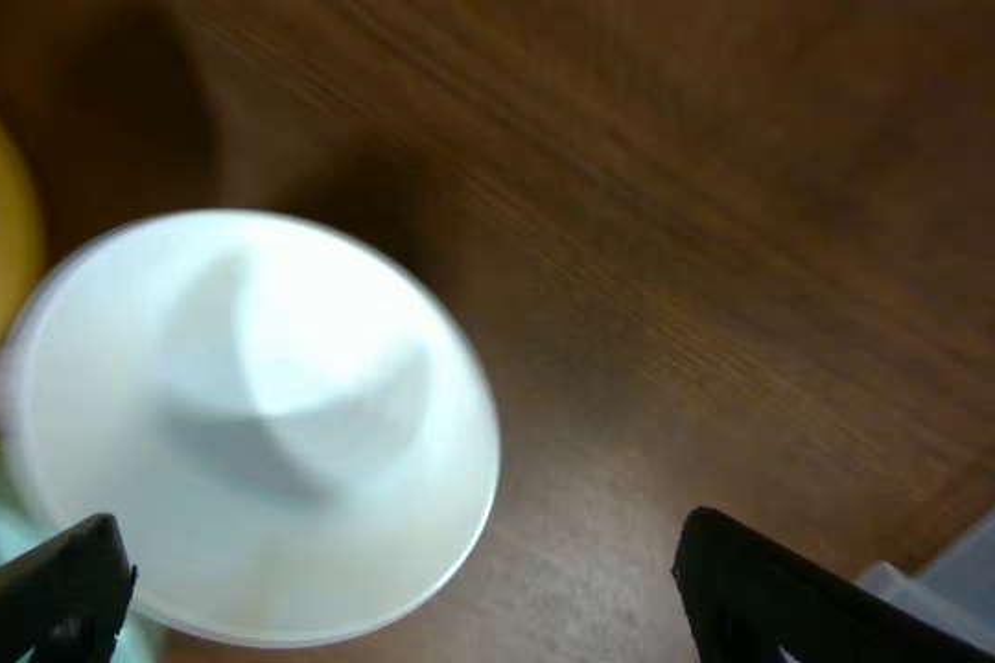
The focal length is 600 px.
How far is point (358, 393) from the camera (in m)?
0.19
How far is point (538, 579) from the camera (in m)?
0.21
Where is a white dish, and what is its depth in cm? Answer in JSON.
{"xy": [245, 402], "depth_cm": 19.3}
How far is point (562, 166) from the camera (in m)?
0.16
